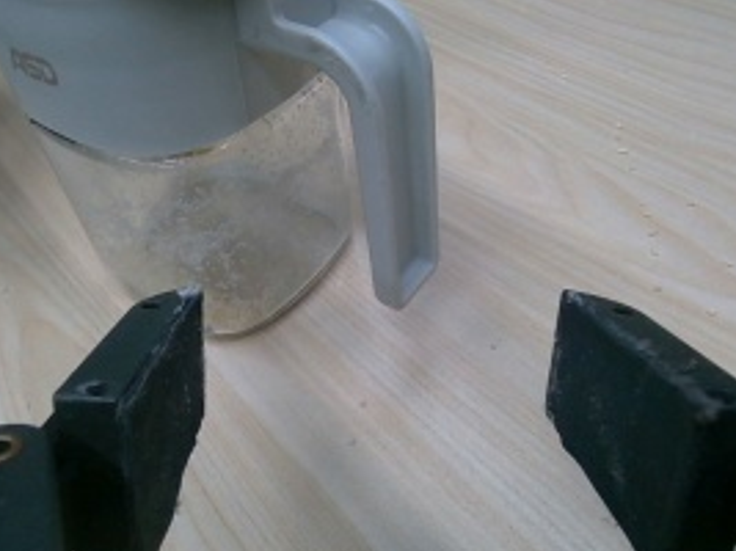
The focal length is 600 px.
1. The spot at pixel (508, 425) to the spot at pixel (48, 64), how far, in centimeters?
13.7 cm
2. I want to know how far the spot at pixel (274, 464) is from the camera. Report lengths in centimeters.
15.2 cm
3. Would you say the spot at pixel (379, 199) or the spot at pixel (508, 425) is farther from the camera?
the spot at pixel (508, 425)
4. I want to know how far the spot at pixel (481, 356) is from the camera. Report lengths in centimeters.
17.3 cm
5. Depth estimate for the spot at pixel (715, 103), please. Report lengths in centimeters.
25.5 cm
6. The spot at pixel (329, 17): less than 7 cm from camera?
no
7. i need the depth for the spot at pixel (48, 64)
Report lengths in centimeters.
11.8 cm
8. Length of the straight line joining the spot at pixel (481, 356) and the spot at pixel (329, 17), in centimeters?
9.9 cm
